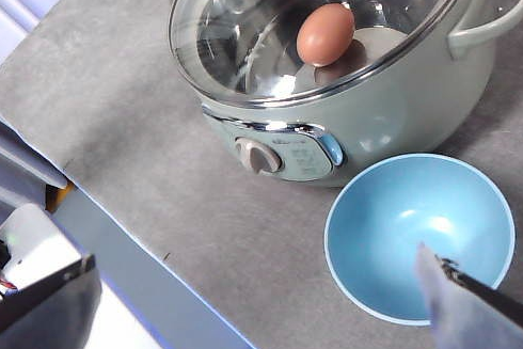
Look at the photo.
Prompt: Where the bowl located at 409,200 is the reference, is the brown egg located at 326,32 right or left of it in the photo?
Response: left

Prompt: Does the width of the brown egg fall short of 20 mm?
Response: no

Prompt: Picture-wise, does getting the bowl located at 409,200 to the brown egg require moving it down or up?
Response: up

